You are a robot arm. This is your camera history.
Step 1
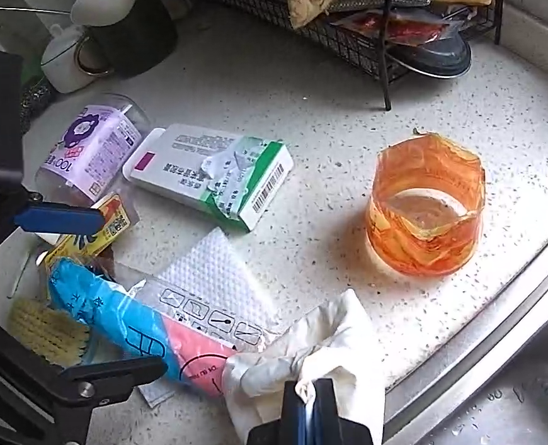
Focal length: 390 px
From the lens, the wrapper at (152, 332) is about 19.3 cm away.
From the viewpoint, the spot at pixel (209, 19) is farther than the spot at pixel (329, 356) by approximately 31.5 cm.
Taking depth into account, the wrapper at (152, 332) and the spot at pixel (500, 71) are 32.6 cm apart.
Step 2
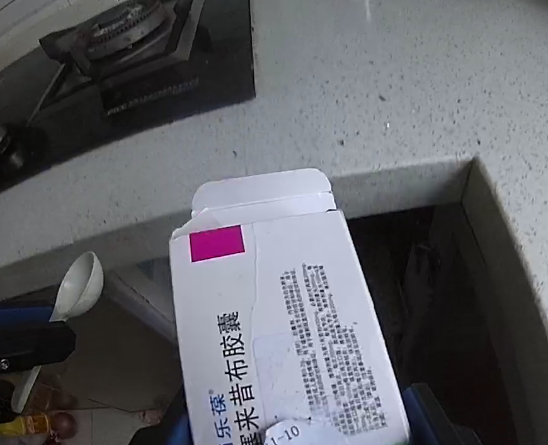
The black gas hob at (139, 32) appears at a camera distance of 39.8 cm.
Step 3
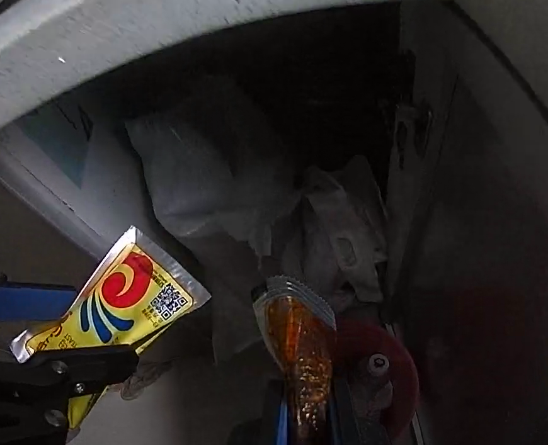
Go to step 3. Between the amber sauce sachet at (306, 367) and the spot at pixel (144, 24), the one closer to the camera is the amber sauce sachet at (306, 367).
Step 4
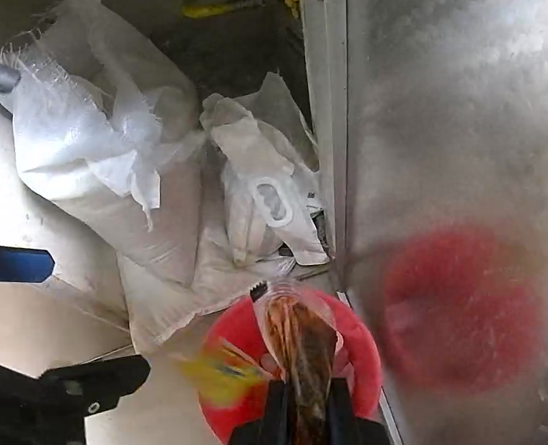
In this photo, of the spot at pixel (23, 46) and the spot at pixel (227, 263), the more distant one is the spot at pixel (227, 263).
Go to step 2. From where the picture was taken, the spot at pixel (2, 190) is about 33.2 cm away.
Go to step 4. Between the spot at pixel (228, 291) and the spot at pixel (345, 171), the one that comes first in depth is the spot at pixel (345, 171).
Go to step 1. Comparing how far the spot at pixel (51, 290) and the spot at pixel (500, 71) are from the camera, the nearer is the spot at pixel (51, 290).
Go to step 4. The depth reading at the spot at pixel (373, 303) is 42.6 cm.
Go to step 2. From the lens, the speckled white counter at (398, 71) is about 28.2 cm away.
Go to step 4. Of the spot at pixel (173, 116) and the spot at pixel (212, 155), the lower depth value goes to the spot at pixel (173, 116).
